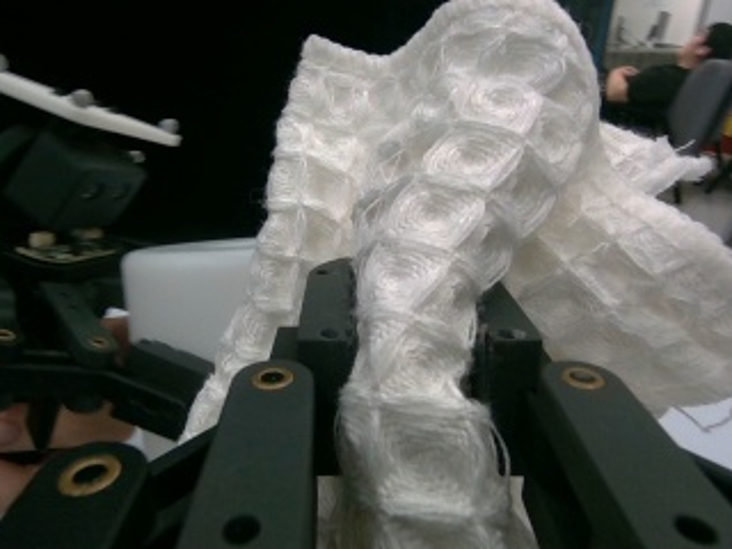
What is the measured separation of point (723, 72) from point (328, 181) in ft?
11.77

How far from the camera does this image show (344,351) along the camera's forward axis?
0.08m

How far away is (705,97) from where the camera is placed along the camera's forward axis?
9.606 ft

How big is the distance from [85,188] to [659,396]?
0.18 metres

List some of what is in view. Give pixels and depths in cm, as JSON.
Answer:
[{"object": "soft waffle cloth", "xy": [470, 161], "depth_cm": 8.8}]

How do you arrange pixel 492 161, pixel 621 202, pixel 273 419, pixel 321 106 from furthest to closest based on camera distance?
pixel 321 106 → pixel 621 202 → pixel 492 161 → pixel 273 419

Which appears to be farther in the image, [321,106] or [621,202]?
[321,106]

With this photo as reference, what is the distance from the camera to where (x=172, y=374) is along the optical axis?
13.9 cm

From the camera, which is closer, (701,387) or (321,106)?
(701,387)

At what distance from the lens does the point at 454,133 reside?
9.0 cm

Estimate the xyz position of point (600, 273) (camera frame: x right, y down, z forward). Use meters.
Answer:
(0.049, 0.000, 0.104)

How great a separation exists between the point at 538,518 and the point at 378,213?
56 mm

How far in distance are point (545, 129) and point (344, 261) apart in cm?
5.0

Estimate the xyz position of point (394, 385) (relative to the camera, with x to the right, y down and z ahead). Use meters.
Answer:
(0.004, 0.017, 0.075)

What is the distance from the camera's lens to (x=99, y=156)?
0.17m

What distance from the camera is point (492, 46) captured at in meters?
0.10

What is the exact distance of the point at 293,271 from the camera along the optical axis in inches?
4.95

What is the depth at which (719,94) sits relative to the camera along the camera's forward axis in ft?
9.71
